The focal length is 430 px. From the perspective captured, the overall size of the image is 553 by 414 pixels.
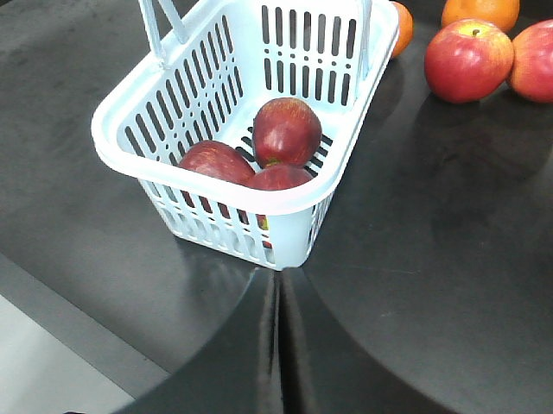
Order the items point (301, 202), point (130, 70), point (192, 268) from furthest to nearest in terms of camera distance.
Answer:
1. point (130, 70)
2. point (192, 268)
3. point (301, 202)

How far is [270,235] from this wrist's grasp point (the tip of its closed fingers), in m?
0.21

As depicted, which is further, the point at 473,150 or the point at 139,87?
the point at 473,150

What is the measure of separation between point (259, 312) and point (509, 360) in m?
0.31

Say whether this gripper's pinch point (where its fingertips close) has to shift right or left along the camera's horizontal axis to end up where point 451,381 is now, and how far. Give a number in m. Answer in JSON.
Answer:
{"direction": "right", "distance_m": 0.128}

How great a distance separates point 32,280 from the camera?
0.38m

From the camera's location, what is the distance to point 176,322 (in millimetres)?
377

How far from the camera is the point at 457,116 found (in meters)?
0.49

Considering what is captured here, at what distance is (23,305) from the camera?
14.36 inches

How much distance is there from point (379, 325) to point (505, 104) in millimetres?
313

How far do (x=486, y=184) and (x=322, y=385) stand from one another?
42.2cm

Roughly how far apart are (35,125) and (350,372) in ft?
1.93

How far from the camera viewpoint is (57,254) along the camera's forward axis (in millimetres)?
423

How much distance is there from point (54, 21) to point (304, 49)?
1.605 feet

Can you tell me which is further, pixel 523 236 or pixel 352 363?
pixel 523 236

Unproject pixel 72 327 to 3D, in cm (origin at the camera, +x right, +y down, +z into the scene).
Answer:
(-16.2, 10.2, 35.0)

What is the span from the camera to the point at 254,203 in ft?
0.92

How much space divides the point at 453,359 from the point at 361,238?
12.2 centimetres

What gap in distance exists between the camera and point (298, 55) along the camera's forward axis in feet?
1.58

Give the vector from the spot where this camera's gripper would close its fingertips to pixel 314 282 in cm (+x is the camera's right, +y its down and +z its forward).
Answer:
(3.3, 4.2, 25.5)

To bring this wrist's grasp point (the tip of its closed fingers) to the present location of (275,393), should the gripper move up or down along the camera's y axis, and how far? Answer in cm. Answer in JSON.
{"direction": "down", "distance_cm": 8.5}

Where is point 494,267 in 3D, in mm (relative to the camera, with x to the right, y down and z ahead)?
(187, 59, 378)

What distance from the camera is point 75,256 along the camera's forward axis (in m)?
0.42

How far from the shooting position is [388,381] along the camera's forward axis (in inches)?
2.73

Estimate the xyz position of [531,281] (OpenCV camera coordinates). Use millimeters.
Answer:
(213, 69, 368)

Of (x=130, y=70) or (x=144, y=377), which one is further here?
(x=130, y=70)

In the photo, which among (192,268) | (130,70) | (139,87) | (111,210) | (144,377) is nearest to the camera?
(144,377)
